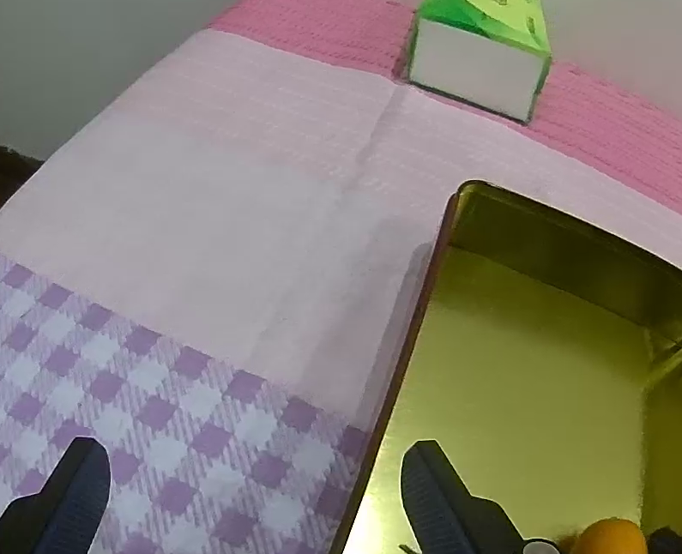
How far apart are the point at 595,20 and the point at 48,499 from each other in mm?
492

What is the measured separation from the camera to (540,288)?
0.262 m

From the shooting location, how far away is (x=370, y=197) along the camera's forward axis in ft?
0.929

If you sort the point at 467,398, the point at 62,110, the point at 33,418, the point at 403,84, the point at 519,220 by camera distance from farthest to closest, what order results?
the point at 62,110 > the point at 403,84 > the point at 519,220 > the point at 467,398 > the point at 33,418

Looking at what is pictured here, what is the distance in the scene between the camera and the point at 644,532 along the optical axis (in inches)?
7.65

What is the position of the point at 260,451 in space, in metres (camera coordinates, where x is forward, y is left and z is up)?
(0.193, 0.030, -0.066)

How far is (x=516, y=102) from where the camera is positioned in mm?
347

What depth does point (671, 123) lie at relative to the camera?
41.4cm

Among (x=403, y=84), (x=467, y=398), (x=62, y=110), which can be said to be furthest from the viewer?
(x=62, y=110)

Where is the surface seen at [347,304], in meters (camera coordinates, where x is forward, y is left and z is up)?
(0.240, -0.003, -0.012)

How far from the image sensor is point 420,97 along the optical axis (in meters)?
0.353

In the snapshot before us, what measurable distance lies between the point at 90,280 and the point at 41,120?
68.3 cm

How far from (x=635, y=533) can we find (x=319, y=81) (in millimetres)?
318

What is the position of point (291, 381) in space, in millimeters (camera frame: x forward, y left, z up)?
(213, 20, -42)

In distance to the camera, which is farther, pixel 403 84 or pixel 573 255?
pixel 403 84

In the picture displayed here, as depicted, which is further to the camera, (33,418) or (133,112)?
(133,112)

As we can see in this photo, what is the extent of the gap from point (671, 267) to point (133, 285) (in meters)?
0.261

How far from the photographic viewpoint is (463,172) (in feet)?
1.021

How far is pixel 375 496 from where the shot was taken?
18.9 centimetres

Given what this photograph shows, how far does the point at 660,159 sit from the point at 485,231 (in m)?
0.242

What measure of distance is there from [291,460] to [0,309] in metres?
0.150

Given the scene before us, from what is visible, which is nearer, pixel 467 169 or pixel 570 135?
pixel 467 169

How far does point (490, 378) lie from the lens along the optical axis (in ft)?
0.745
